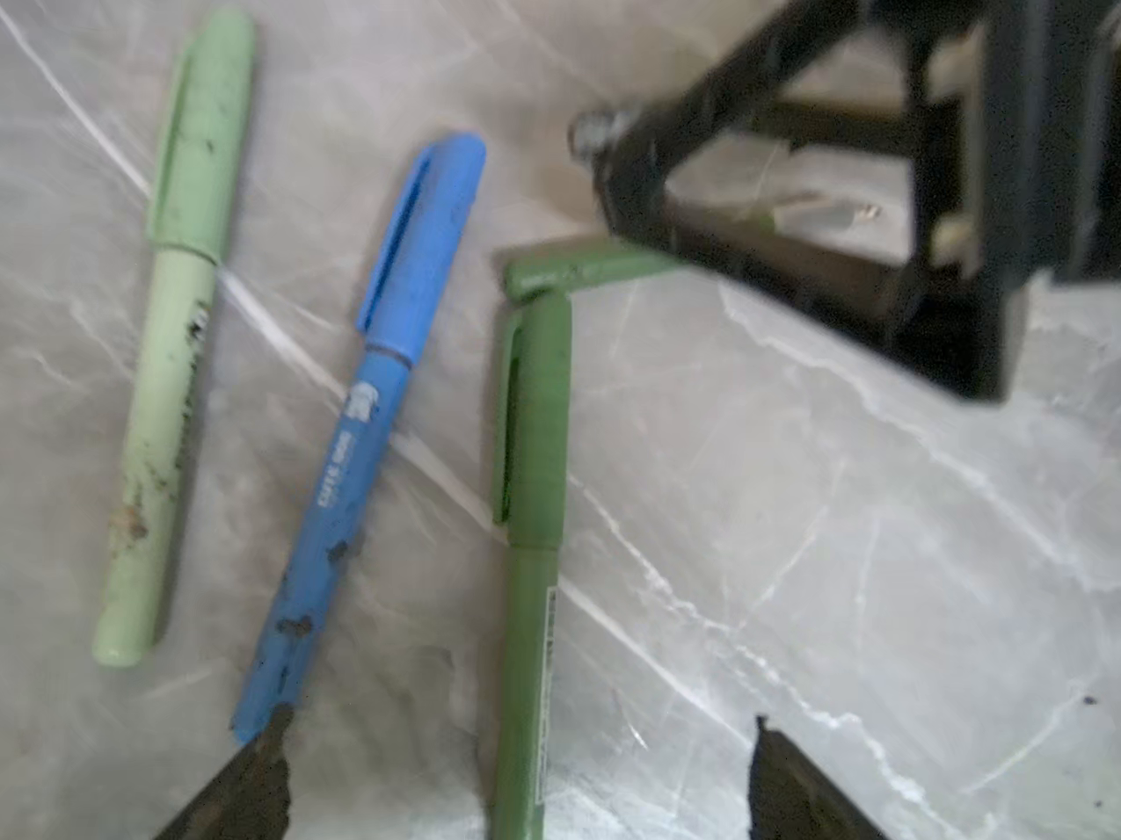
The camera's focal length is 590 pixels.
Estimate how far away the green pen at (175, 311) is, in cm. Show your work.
Real size ≈ 13.7 cm
Edges: (124, 665), (220, 10)
Apparent size = √((220 − 124)² + (665 − 10)²) = 662 px
Depth = focal length × real size ÷ apparent size = 590 × 13.7 ÷ 662 = 12.2 cm
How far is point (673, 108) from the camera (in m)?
0.109
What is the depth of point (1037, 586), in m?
0.183
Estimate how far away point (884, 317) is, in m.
0.095
